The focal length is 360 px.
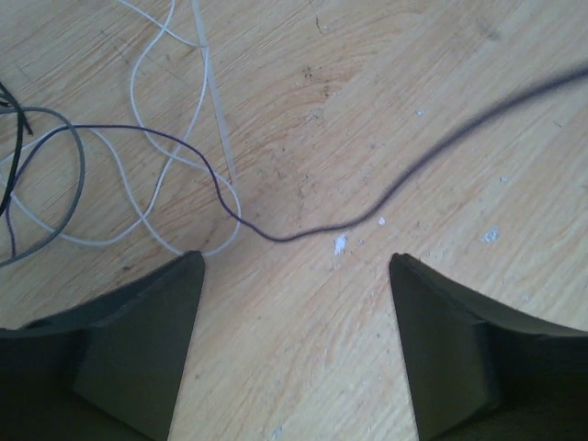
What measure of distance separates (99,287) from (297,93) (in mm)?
191

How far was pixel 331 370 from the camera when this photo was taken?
236 mm

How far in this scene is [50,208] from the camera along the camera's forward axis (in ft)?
0.758

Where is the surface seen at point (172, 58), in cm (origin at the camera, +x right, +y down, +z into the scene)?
(-8.9, -11.8, 26.0)

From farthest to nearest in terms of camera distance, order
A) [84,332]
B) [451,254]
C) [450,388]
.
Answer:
[451,254] → [450,388] → [84,332]

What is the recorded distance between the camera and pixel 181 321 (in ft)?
0.400

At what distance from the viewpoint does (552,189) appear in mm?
281

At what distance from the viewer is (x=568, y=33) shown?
31.0 centimetres

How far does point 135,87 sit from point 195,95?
4.2 centimetres

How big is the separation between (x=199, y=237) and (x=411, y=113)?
184 millimetres

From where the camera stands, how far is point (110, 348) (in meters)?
0.077

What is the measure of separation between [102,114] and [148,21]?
0.259 ft

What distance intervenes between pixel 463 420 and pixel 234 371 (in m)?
0.173

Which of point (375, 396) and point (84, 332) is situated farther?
point (375, 396)

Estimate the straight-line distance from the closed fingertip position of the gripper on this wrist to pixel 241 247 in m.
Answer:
0.098

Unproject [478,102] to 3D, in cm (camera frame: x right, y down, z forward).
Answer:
(14.8, -9.5, 28.6)

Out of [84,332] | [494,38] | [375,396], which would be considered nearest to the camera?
[84,332]

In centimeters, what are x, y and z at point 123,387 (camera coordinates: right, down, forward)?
(-4.0, 3.8, 8.3)

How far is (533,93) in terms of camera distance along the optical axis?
11.59 inches

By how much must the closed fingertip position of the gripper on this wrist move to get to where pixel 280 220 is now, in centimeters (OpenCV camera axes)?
(-0.3, -1.8, 10.0)

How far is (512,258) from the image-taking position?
0.267 m

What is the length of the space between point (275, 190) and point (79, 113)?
144mm

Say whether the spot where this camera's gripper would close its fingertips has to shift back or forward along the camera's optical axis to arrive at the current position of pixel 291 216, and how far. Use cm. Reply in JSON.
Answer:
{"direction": "forward", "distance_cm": 10.1}

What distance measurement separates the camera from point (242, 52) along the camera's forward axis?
0.268 m

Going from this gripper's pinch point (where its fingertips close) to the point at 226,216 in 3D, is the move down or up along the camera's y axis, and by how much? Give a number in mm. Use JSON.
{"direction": "up", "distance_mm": 21}

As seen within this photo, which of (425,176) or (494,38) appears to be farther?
(494,38)

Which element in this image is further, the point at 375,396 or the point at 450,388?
the point at 375,396
